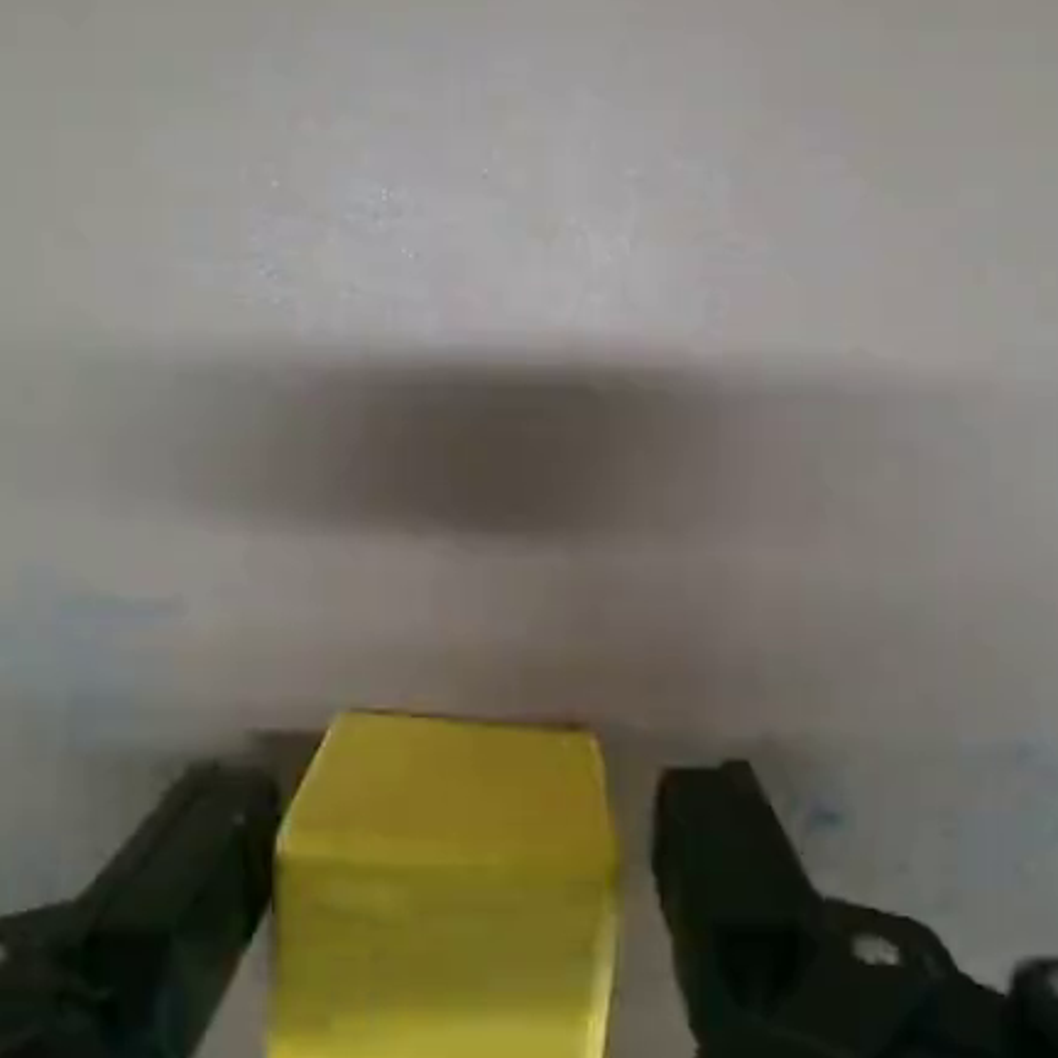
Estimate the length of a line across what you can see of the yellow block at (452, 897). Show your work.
True size ≈ 4.6 cm
Opposite edges: (277, 889), (612, 906)
Apparent size = √((612 - 277)² + (906 - 889)²) = 335 px
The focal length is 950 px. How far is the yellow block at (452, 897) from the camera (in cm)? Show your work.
Depth = focal length × true size / apparent size = 950 × 4.6 / 335 = 13.0 cm
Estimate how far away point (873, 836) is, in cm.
18.3
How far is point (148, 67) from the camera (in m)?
0.16
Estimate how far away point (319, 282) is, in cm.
16.5
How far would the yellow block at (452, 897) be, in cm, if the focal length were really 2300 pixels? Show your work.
Depth = focal length × true size / apparent size = 2300 × 4.6 / 335 = 31.6 cm
